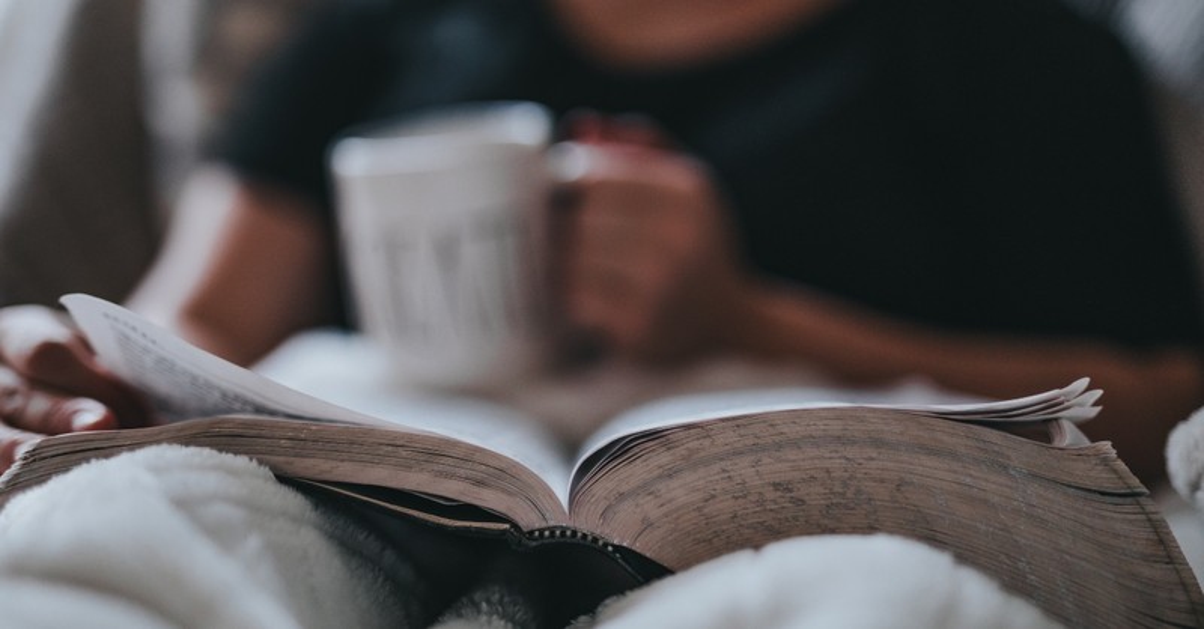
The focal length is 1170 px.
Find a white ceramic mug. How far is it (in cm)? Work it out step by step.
Position in the image: (452, 241)
Edge pixels: (440, 112), (464, 385)
Apparent span = sqrt((464 - 440)^2 + (385 - 112)^2) = 274 px
Actual span ≈ 11.5 cm
Depth = focal length * actual span / apparent span = 1170 * 11.5 / 274 = 49.1 cm
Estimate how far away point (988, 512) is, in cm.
30.5
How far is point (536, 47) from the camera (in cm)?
67.7
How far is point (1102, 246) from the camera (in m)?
0.591
